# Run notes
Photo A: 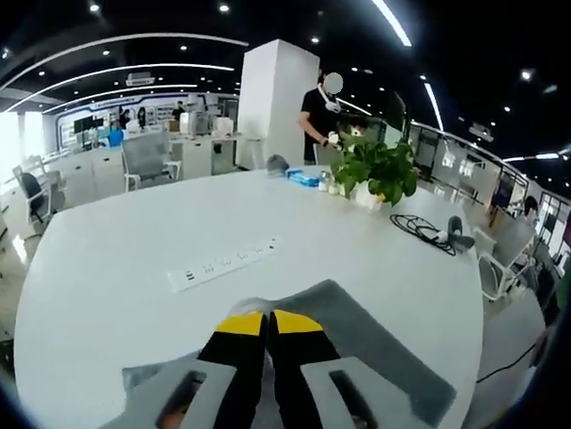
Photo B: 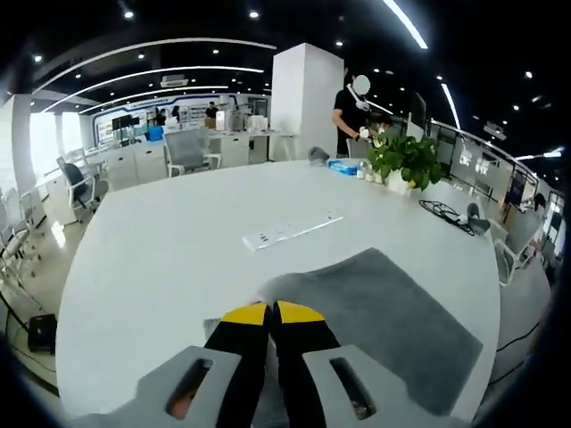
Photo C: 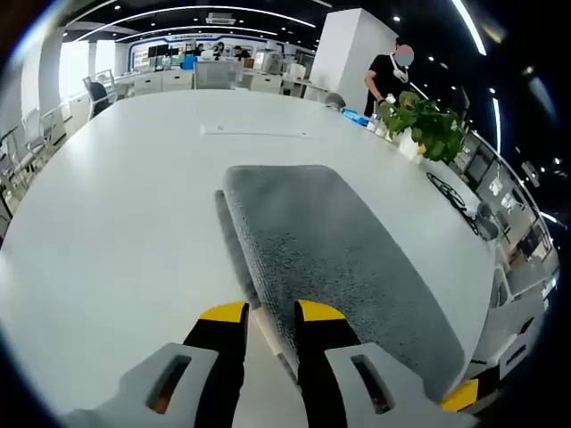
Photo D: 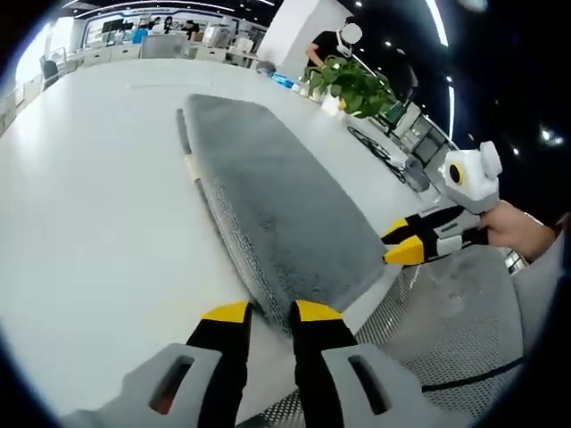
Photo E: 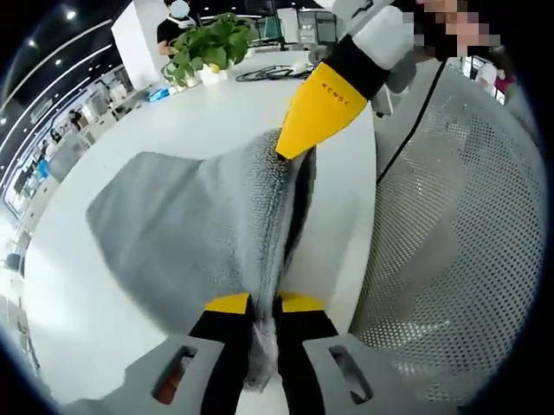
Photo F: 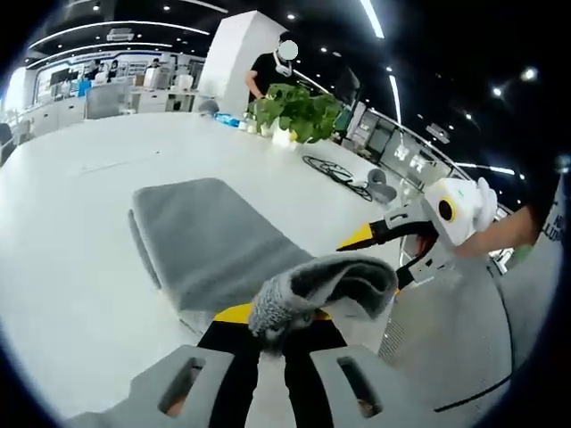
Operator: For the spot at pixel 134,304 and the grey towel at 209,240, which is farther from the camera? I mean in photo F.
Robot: The grey towel at 209,240
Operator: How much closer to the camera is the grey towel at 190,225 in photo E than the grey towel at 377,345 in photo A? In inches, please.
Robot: 3 in
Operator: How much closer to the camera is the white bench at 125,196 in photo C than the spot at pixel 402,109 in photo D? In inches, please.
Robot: 49 in
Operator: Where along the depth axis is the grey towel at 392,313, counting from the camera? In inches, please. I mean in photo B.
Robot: Around 9 in
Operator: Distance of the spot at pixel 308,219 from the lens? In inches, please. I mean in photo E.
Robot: Around 7 in
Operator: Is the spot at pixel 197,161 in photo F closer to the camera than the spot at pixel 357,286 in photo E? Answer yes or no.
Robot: No
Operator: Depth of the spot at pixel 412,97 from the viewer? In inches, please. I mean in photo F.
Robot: Around 124 in
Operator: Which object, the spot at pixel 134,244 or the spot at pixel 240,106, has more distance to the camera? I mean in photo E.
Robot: The spot at pixel 240,106
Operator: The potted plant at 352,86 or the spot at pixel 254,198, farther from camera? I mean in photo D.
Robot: The potted plant at 352,86
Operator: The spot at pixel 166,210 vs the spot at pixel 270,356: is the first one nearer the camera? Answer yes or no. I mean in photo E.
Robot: No
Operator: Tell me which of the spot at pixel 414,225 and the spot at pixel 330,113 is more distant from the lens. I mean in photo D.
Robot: The spot at pixel 330,113
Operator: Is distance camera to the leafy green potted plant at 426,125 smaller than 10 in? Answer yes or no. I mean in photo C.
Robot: No
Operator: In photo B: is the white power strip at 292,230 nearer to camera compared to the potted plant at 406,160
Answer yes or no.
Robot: Yes
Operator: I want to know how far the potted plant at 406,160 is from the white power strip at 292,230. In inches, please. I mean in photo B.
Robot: Around 24 in
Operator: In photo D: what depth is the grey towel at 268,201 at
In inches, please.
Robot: Around 7 in
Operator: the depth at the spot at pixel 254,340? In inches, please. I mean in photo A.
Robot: Around 3 in
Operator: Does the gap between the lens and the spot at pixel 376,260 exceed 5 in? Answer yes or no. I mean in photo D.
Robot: Yes
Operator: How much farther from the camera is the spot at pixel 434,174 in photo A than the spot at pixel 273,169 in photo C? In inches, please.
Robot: 174 in
